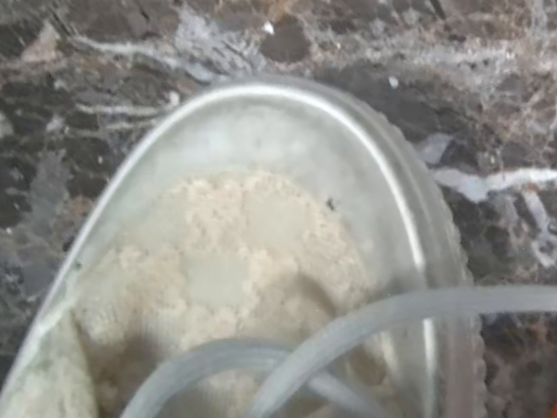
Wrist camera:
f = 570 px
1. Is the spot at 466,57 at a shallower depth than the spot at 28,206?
yes
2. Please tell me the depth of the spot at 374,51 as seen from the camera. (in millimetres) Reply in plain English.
Approximately 177 mm.
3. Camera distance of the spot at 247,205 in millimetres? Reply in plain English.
It's roughly 139 mm from the lens.
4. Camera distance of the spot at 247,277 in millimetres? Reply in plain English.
The camera is 136 mm from the spot at 247,277.
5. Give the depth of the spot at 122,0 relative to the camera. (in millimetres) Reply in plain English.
215 mm.
